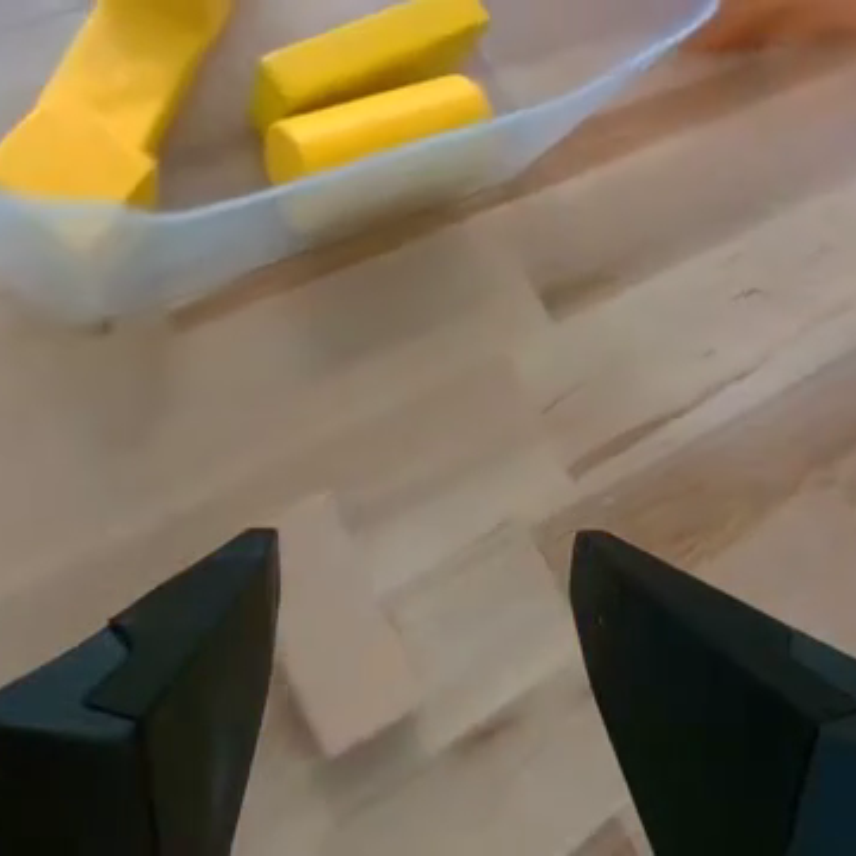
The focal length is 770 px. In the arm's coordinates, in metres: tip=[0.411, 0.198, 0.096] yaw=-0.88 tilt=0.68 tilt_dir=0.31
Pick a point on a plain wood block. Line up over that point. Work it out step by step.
Plain wood block: pixel (345, 662)
Spot straight below the gripper: (294, 608)
Gap right in the image: about 0.014 m
Gap up in the image: about -0.014 m
Image right, in the arm's axes = (cos(yaw), sin(yaw)) = (cos(-0.88), sin(-0.88)) = (0.637, -0.771)
Image up, in the arm's axes = (-sin(yaw), cos(yaw)) = (0.771, 0.637)
Move = gap right * image right + gap up * image up = 0.014 * (0.637, -0.771) + (-0.014) * (0.771, 0.637) = (-0.002, -0.020) m
Target = tip + move = (0.411, 0.198) + (-0.002, -0.020) = (0.409, 0.178) m
Distance to move = sqrt((-0.002)^2 + (-0.020)^2) = 0.02010 m
Lined up before moving (within 0.02 m)? 0.02010 >= 0.02, so no
